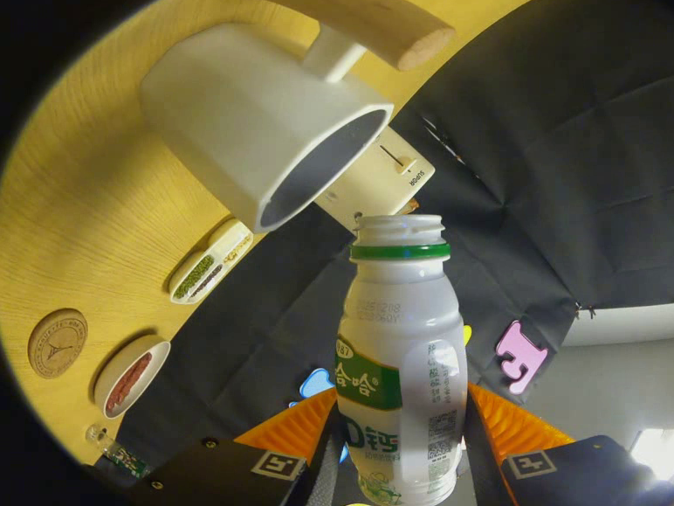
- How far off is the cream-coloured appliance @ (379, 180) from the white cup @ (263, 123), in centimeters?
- 33.5 cm
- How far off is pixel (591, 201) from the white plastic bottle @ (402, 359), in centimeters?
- 126.0 cm
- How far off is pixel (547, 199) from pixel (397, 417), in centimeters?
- 127.1 cm
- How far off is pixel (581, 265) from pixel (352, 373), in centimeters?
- 155.1 cm
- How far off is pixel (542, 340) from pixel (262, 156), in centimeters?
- 158.1 cm
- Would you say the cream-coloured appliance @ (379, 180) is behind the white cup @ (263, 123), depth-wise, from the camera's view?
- yes
